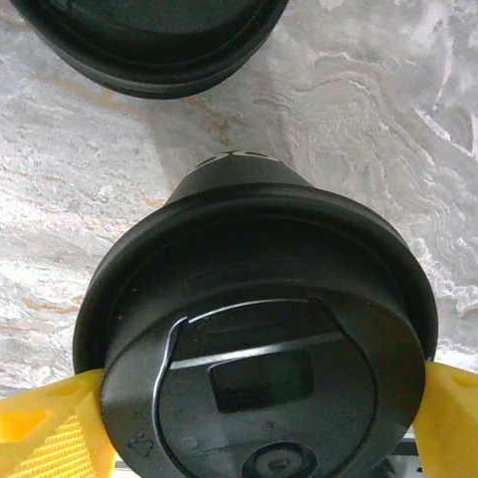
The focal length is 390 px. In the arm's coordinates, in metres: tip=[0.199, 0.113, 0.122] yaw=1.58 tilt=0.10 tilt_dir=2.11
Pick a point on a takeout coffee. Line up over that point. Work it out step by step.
Takeout coffee: pixel (260, 330)
Going straight down, the gripper lands at: (265, 386)
Gap right in the picture ≈ -0.002 m
Gap up in the picture ≈ 0.027 m
Picture right, in the arm's axes = (cos(yaw), sin(yaw)) = (cos(1.58), sin(1.58)) = (-0.009, 1.000)
Picture up, in the arm's axes = (-sin(yaw), cos(yaw)) = (-1.000, -0.009)
Move = gap right · picture right + gap up · picture up = -0.002 · (-0.009, 1.000) + 0.027 · (-1.000, -0.009) = (-0.027, -0.002) m
New position = tip + move = (0.199, 0.113) + (-0.027, -0.002) = (0.172, 0.111) m
Length of the move = √((-0.027)² + (-0.002)²) = 0.027 m
Already lined up (within 0.02 m)? 0.027 ≥ 0.02, so no
